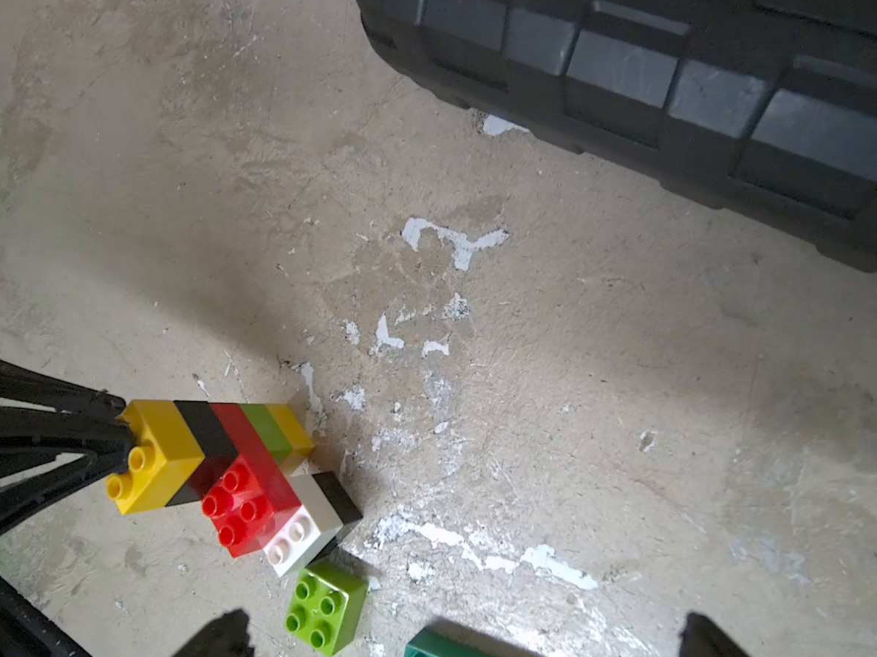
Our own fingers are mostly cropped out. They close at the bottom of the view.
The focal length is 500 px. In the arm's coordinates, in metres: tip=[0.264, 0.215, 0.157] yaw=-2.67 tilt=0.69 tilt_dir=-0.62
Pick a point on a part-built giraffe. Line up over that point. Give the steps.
Part-built giraffe: pixel (240, 472)
Where the gripper would land: (570, 521)
Offset right in the image ≈ -0.138 m
Offset up in the image ≈ 0.020 m
Image right, in the arm's axes = (cos(yaw), sin(yaw)) = (cos(-2.67), sin(-2.67)) = (-0.891, -0.454)
Image up, in the arm's axes = (-sin(yaw), cos(yaw)) = (0.454, -0.891)
Move = offset right * image right + offset up * image up = -0.138 * (-0.891, -0.454) + 0.020 * (0.454, -0.891) = (0.132, 0.045) m
Target = tip + move = (0.264, 0.215) + (0.132, 0.045) = (0.396, 0.260) m
Distance to move = sqrt(0.132^2 + 0.045^2) = 0.139 m
Already lined up (within 0.02 m)? 0.139 >= 0.02, so no
